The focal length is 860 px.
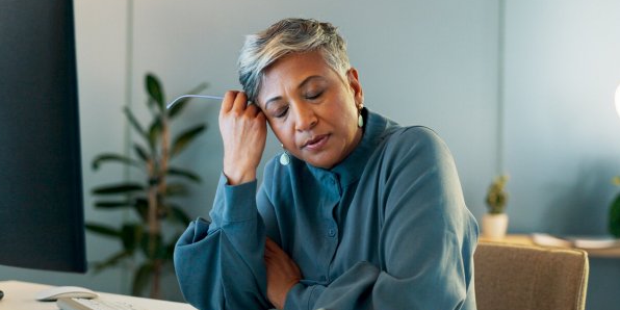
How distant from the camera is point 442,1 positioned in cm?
407

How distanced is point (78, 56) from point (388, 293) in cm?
333

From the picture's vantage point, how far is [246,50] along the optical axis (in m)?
1.81

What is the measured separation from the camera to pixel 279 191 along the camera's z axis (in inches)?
75.8

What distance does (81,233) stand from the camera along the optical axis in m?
1.31

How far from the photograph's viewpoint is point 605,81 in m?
4.06

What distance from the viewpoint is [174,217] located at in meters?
4.39

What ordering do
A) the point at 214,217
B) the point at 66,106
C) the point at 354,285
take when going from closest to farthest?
the point at 66,106
the point at 354,285
the point at 214,217

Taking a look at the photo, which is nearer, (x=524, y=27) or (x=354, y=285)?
(x=354, y=285)

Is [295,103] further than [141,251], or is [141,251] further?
[141,251]

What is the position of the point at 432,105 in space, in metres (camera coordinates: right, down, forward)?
(0.58, -0.24, 4.10)

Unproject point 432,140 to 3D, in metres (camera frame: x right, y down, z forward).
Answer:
(0.24, -0.03, 1.71)

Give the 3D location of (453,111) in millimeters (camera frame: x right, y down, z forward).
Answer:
(679, -205, 4068)

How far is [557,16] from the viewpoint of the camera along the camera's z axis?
4044mm

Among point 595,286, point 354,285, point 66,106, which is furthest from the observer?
point 595,286

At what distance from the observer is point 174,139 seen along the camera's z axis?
177 inches

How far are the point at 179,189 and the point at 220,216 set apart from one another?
273 centimetres

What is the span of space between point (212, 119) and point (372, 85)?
0.88 meters

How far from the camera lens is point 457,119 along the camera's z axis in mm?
4064

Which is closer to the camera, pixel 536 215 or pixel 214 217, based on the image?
pixel 214 217

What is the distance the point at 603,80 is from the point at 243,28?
1.79 metres

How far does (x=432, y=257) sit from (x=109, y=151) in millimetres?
3333

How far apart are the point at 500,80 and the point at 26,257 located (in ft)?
9.92
